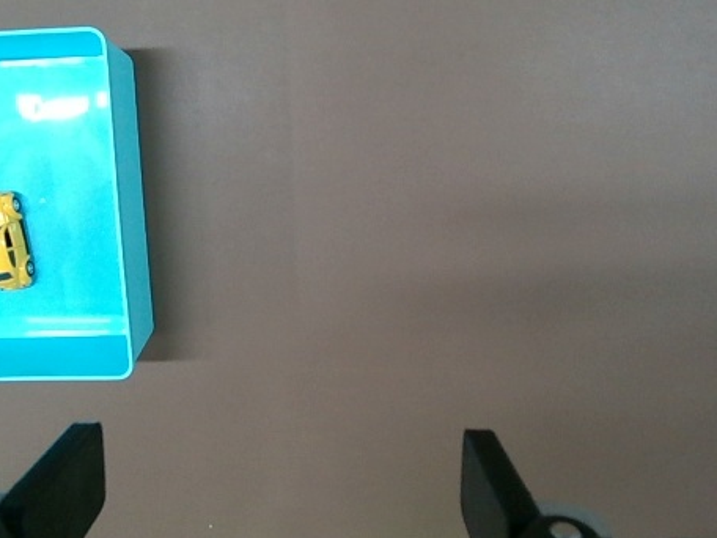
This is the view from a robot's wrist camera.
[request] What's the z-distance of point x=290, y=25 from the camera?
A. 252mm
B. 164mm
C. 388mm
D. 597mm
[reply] D
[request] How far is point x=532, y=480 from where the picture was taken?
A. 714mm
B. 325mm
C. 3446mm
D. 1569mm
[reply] A
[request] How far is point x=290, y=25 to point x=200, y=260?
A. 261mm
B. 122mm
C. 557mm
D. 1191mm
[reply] A
